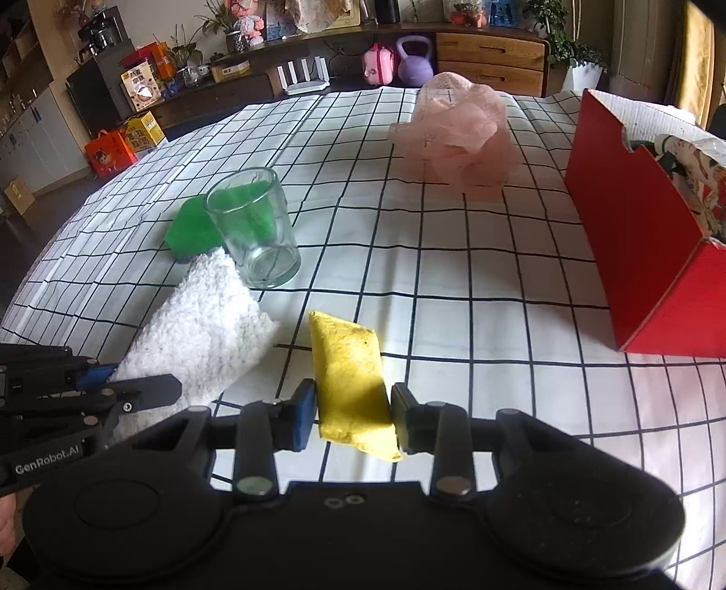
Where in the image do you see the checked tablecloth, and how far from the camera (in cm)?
(454, 282), 22.5 centimeters
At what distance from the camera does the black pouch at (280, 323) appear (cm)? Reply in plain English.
I can't find the black pouch in this picture.
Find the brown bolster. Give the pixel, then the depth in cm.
No brown bolster in view, so I can't say.
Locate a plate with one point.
I don't see a plate.
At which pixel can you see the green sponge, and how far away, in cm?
(195, 225), 26.5 centimeters
